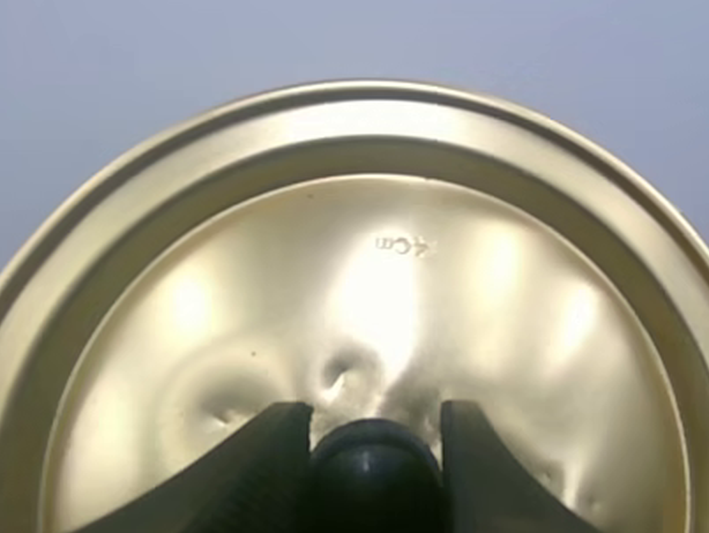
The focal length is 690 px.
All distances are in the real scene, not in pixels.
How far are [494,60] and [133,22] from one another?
17.6cm

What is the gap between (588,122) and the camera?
1.181 feet

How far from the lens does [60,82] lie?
348 millimetres

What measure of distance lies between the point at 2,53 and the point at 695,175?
364mm

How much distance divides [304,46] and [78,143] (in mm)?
122

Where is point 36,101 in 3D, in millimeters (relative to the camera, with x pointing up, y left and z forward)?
(80, 152, 352)

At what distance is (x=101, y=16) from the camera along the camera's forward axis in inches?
13.25

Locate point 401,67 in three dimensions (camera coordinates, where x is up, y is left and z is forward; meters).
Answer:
(0.101, -0.024, 0.347)

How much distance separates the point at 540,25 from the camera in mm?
339

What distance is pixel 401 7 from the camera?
1.101 ft

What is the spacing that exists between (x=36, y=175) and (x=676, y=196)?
1.131 feet

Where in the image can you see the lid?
(387, 263)

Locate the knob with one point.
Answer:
(376,509)

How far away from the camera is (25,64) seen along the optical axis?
0.345m

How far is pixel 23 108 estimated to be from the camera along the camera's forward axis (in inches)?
13.89

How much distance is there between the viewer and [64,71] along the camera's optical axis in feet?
1.135
